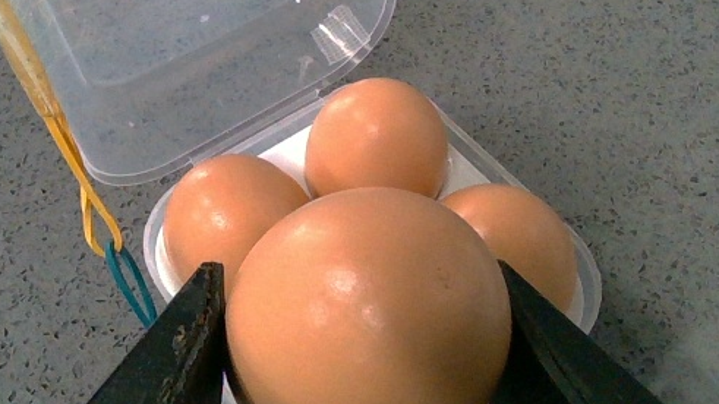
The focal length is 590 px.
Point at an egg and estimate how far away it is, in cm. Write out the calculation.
Pixel: (368, 308)
Endpoints: (227, 333), (510, 333)
Size in the image = 510 - 227 = 283 px
Actual size ≈ 3.9 cm
Distance from the camera = focal length · actual size / size in the image = 590 · 3.9 / 283 = 8.1 cm
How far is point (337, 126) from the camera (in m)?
0.162
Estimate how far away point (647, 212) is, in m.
0.204
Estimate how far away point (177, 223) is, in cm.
14.5
